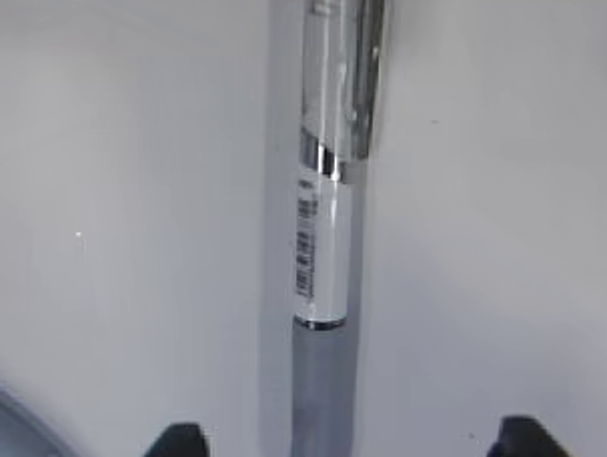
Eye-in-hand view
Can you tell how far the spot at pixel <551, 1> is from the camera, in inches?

7.8 in

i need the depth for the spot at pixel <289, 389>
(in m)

0.225 m

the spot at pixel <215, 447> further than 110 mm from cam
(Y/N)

Y

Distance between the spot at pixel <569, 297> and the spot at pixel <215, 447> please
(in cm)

8.9 cm

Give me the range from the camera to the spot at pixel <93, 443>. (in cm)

23.4 cm

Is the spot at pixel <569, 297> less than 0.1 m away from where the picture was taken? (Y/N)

N

